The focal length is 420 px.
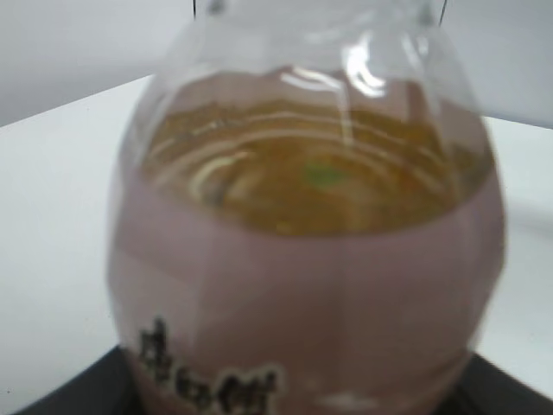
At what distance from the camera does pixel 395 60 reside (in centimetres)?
43.3

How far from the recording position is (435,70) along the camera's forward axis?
435 millimetres

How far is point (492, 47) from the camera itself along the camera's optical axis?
415mm

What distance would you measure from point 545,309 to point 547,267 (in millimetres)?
41

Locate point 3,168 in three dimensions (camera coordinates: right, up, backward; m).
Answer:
(-0.190, 0.018, -0.299)

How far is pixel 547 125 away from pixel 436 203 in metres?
0.175

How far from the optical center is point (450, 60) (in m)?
0.435

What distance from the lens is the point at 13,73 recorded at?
413mm

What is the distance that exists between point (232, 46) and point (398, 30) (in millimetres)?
167

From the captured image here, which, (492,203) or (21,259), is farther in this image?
(492,203)

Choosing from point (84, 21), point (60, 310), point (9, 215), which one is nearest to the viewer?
point (60, 310)

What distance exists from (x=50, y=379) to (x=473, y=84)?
439 millimetres

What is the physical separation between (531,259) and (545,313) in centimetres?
4.7

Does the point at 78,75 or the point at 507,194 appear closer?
the point at 507,194

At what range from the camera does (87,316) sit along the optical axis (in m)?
0.201

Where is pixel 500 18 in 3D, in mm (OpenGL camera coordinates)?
(210, 164, -402)

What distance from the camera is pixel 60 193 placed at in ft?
0.926

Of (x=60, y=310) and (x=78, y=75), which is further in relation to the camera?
(x=78, y=75)

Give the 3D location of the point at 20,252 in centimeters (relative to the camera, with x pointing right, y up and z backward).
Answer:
(-13.8, -3.2, -23.1)

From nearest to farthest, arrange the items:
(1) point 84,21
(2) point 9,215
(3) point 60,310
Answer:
(3) point 60,310 → (2) point 9,215 → (1) point 84,21

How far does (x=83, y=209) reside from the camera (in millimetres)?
271

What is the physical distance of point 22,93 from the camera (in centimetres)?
42.7

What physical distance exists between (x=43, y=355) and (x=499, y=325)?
0.218 m
